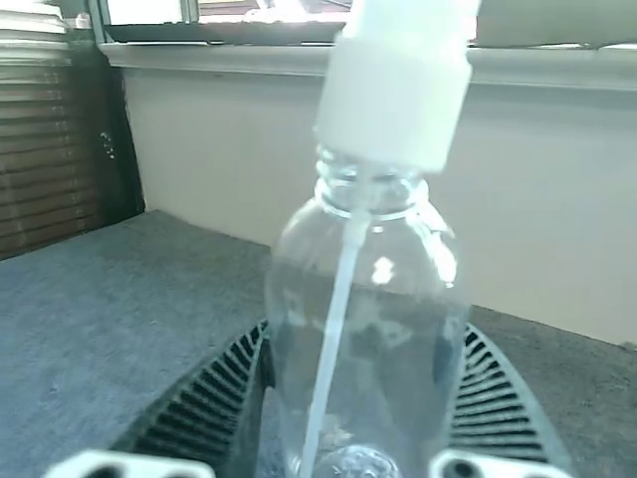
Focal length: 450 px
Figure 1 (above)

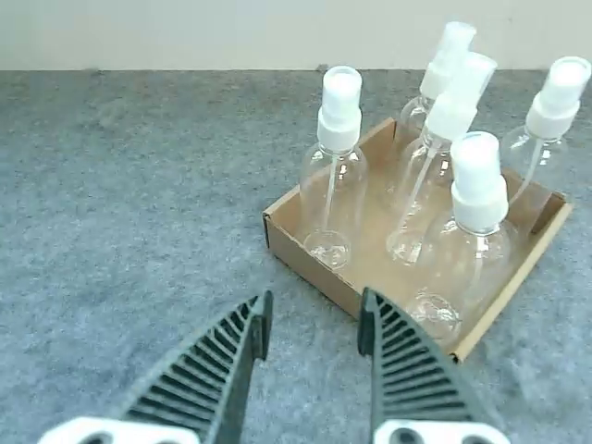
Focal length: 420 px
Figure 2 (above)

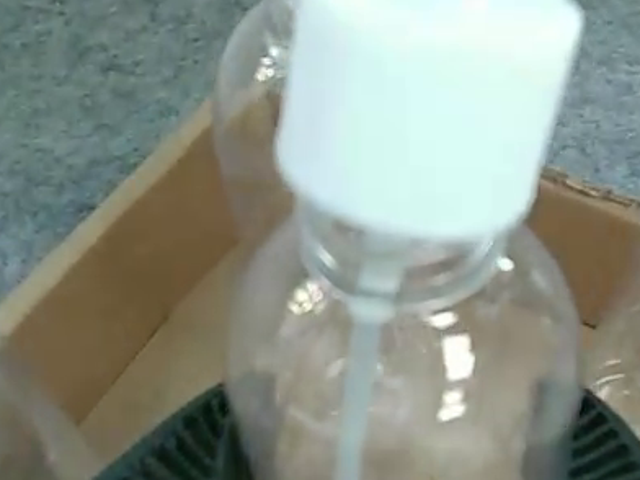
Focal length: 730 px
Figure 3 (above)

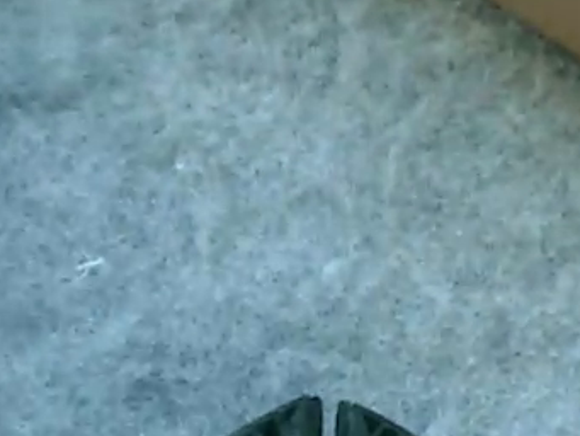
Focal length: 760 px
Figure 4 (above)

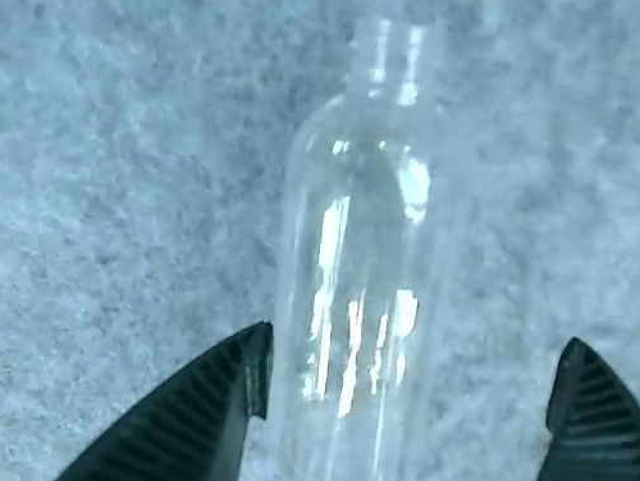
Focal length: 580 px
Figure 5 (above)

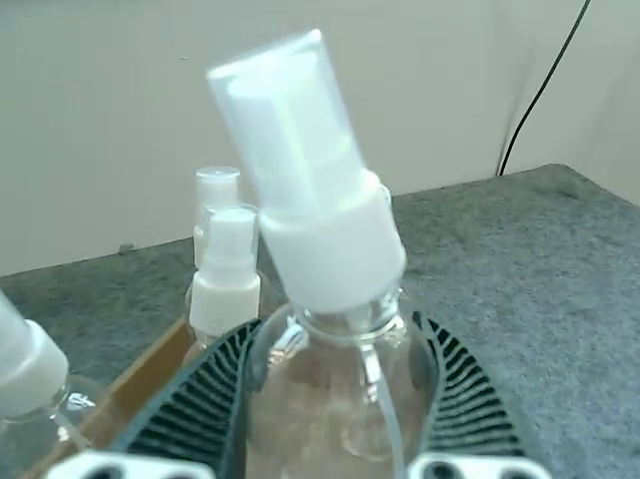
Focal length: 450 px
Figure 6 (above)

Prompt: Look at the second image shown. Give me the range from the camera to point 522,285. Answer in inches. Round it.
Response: That's 11 inches.

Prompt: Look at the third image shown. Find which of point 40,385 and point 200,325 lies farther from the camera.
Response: Probably point 200,325.

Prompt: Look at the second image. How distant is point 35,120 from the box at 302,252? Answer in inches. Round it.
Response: About 13 inches.

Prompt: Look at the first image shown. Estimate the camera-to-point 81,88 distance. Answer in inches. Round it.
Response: Around 27 inches.

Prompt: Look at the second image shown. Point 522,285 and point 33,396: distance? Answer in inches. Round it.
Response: Roughly 13 inches in a straight line.

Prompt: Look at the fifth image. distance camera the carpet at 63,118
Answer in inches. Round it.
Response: Looks like 6 inches.

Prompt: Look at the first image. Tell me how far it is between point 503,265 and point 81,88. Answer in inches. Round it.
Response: About 26 inches apart.

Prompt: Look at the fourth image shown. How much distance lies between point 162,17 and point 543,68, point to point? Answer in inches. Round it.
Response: About 3 inches, straight-line.

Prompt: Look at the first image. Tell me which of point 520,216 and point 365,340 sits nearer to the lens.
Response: It's point 365,340.

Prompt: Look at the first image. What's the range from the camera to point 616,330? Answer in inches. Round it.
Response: 17 inches, roughly.

